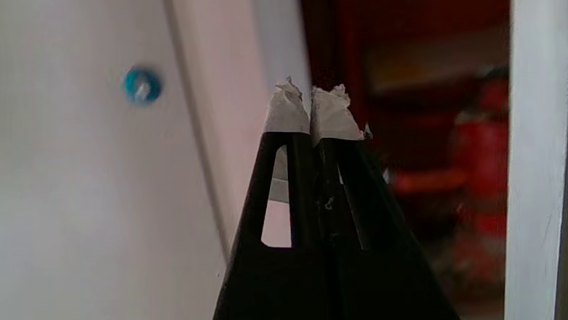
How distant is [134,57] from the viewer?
609 millimetres

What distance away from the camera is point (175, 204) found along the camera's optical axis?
69.9 centimetres

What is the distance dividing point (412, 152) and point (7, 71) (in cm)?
53.7

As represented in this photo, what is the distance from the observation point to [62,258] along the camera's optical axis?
731 millimetres

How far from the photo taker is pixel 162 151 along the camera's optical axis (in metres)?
0.664

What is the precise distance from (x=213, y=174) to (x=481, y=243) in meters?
0.339

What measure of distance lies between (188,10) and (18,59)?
9.59 inches

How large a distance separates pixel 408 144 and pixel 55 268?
56.0cm

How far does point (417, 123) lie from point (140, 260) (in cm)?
45.8

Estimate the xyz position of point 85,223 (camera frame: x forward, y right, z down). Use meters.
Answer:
(0.707, -0.295, 0.093)

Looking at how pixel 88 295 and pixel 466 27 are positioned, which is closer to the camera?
pixel 466 27

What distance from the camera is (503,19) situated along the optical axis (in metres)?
0.551

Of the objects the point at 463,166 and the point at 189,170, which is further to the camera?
the point at 189,170

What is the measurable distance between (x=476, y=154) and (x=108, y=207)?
0.504 metres

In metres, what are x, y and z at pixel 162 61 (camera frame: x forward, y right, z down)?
(0.613, -0.160, -0.130)

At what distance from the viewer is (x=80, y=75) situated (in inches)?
24.29

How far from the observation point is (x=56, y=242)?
28.33 inches

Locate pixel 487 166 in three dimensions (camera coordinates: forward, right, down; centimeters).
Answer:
(48.8, 20.6, 0.6)

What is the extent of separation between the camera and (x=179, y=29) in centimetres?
59.5

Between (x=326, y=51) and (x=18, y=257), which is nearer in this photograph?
(x=326, y=51)

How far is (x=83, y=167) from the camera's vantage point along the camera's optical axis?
2.199ft
